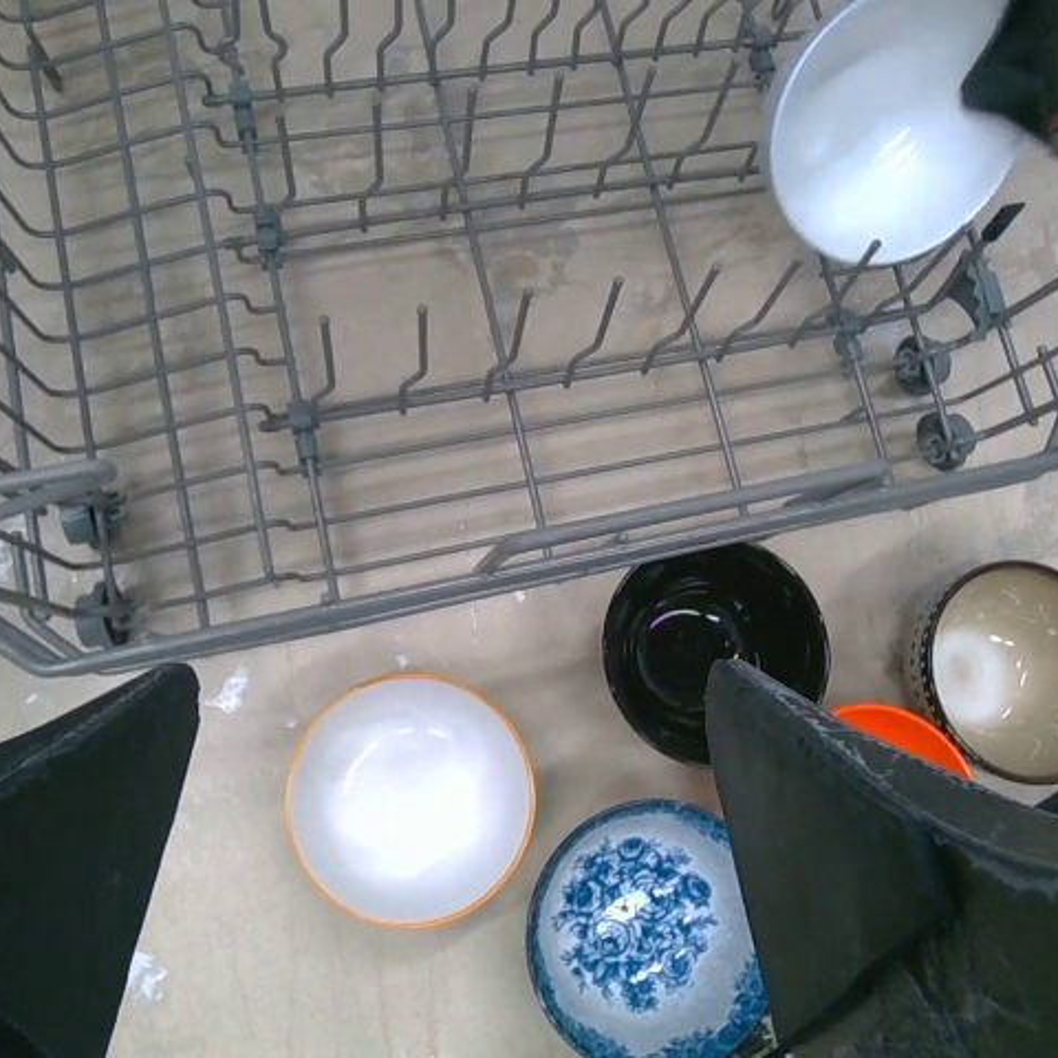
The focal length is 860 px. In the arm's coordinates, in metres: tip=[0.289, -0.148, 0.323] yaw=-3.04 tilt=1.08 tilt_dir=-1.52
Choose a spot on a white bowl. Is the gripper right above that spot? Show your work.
White bowl: at (411, 787)
Spot straight below the gripper: (413, 728)
Offset right in the picture: about -0.001 m
Offset up in the picture: about -0.029 m
Picture right, in the arm's axes = (cos(yaw), sin(yaw)) = (cos(-3.04), sin(-3.04)) = (-0.995, -0.101)
Picture up, in the arm's axes = (-sin(yaw), cos(yaw)) = (0.101, -0.995)
Move = offset right * picture right + offset up * picture up = -0.001 * (-0.995, -0.101) + (-0.029) * (0.101, -0.995) = (-0.002, 0.029) m
Goal = tip + move = (0.289, -0.148) + (-0.002, 0.029) = (0.287, -0.119) m
Length of the move = sqrt((-0.002)^2 + 0.029^2) = 0.029 m
Lined up (within 0.02 m)? 0.029 >= 0.02, so no
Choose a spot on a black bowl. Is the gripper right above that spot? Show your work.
Black bowl: at (691, 611)
Spot straight below the gripper: (413, 728)
Offset right in the picture: about 0.145 m
Offset up in the picture: about 0.061 m
Picture right, in the arm's axes = (cos(yaw), sin(yaw)) = (cos(-3.04), sin(-3.04)) = (-0.995, -0.101)
Picture up, in the arm's axes = (-sin(yaw), cos(yaw)) = (0.101, -0.995)
Move = offset right * picture right + offset up * picture up = 0.145 * (-0.995, -0.101) + 0.061 * (0.101, -0.995) = (-0.138, -0.075) m
Goal = tip + move = (0.289, -0.148) + (-0.138, -0.075) = (0.151, -0.223) m
Length of the move = sqrt((-0.138)^2 + (-0.075)^2) = 0.157 m
Lined up (within 0.02 m)? 0.157 >= 0.02, so no
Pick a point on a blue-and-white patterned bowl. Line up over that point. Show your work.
Blue-and-white patterned bowl: at (642, 957)
Spot straight below the gripper: (413, 728)
Offset right in the picture: about 0.115 m
Offset up in the picture: about -0.111 m
Picture right, in the arm's axes = (cos(yaw), sin(yaw)) = (cos(-3.04), sin(-3.04)) = (-0.995, -0.101)
Picture up, in the arm's axes = (-sin(yaw), cos(yaw)) = (0.101, -0.995)
Move = offset right * picture right + offset up * picture up = 0.115 * (-0.995, -0.101) + (-0.111) * (0.101, -0.995) = (-0.126, 0.099) m
Goal = tip + move = (0.289, -0.148) + (-0.126, 0.099) = (0.163, -0.049) m
Length of the move = sqrt((-0.126)^2 + 0.099^2) = 0.160 m
Lined up before moving (within 0.02 m)? 0.160 >= 0.02, so no
